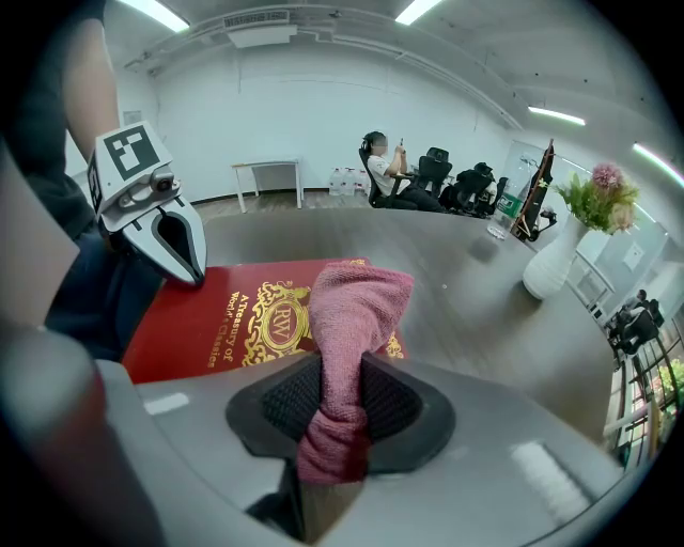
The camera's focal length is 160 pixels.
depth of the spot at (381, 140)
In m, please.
1.37
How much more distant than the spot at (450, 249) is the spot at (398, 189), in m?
1.19
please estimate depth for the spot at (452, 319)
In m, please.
0.20
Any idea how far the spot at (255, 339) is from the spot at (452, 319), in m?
0.25
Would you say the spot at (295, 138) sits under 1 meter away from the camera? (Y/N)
N.
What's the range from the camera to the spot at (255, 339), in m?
0.12
